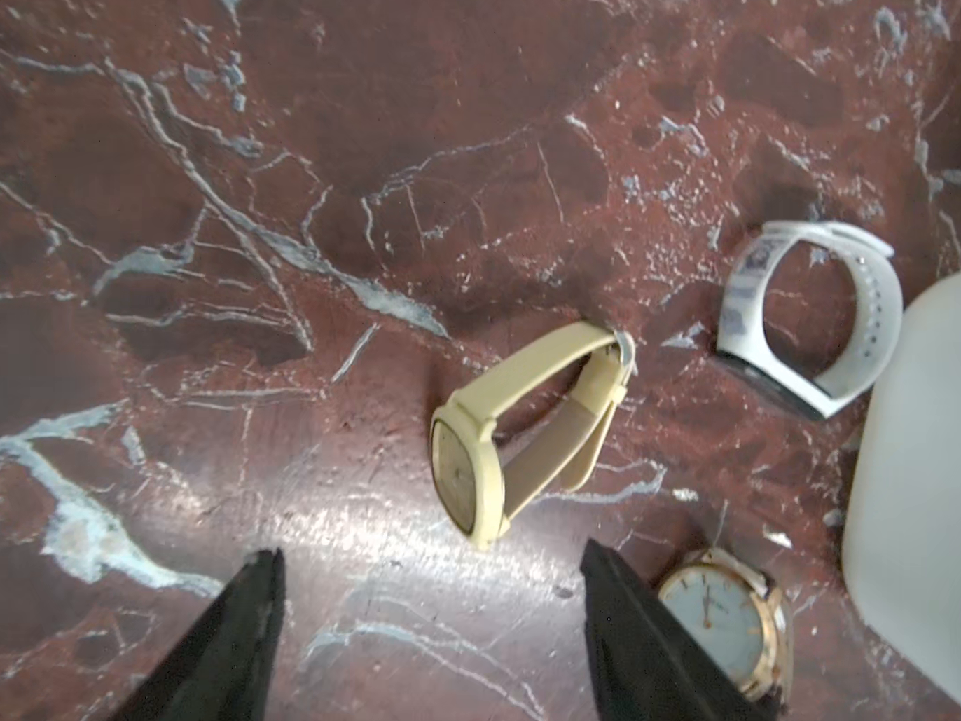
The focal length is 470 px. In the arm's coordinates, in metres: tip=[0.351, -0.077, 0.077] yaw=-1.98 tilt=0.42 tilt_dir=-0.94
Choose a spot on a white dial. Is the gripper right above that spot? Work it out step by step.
White dial: at (714, 626)
Where the gripper would land: (391, 444)
Gap right in the image ≈ 0.106 m
Gap up in the image ≈ -0.060 m
Image right, in the arm's axes = (cos(yaw), sin(yaw)) = (cos(-1.98), sin(-1.98)) = (-0.398, -0.917)
Image up, in the arm's axes = (-sin(yaw), cos(yaw)) = (0.917, -0.398)
Move = gap right × image right + gap up × image up = 0.106 × (-0.398, -0.917) + (-0.060) × (0.917, -0.398) = (-0.097, -0.073) m
Goal = tip + move = (0.351, -0.077) + (-0.097, -0.073) = (0.254, -0.150) m
Length of the move = √((-0.097)² + (-0.073)²) = 0.121 m
Lined up (within 0.02 m)? 0.121 ≥ 0.02, so no
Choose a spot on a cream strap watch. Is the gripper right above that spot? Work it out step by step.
Cream strap watch: at (456, 472)
Where the gripper would land: (391, 444)
Gap right in the image ≈ 0.017 m
Gap up in the image ≈ -0.001 m
Image right, in the arm's axes = (cos(yaw), sin(yaw)) = (cos(-1.98), sin(-1.98)) = (-0.398, -0.917)
Image up, in the arm's axes = (-sin(yaw), cos(yaw)) = (0.917, -0.398)
Move = gap right × image right + gap up × image up = 0.017 × (-0.398, -0.917) + (-0.001) × (0.917, -0.398) = (-0.008, -0.015) m
Goal = tip + move = (0.351, -0.077) + (-0.008, -0.015) = (0.343, -0.092) m
Length of the move = √((-0.008)² + (-0.015)²) = 0.017 m
Lined up (within 0.02 m)? 0.017 < 0.02, so yes
